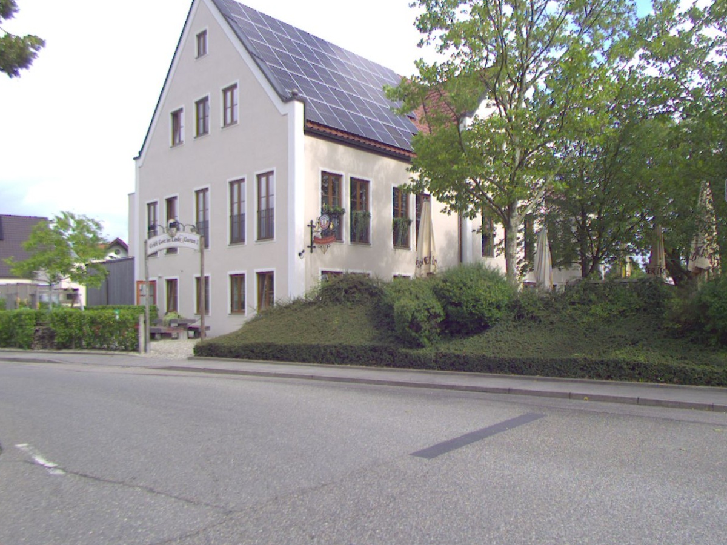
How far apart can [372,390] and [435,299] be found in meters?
2.86

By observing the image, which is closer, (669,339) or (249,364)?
(669,339)

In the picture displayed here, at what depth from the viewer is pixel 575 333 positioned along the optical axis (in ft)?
37.2

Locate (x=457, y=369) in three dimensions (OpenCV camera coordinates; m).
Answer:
(1.85, 1.83, 11.76)

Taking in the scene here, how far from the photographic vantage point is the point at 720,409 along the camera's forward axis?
8.28m

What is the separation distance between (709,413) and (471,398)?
3.23m

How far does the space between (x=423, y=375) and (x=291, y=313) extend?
4804 mm

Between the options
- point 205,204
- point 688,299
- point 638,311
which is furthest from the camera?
point 205,204

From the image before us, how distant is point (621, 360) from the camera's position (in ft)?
33.7

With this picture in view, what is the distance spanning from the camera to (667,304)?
11.1 metres

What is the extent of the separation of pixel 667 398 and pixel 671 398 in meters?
0.06

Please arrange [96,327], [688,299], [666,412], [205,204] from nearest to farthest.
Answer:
[666,412]
[688,299]
[96,327]
[205,204]

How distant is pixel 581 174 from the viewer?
800 inches

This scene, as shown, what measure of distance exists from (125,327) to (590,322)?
1232 cm

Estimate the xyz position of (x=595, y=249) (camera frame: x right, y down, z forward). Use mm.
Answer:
(8384, -803, 21705)

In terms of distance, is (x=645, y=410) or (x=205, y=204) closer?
(x=645, y=410)

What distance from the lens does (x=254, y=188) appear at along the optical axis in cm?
2212

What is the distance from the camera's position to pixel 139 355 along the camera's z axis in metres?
16.3

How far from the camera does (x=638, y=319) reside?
11.1 metres

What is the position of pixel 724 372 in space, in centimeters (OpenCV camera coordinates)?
(579, 155, 950)

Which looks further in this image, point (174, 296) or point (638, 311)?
point (174, 296)

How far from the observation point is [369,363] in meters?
12.8

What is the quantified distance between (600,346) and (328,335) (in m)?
5.83
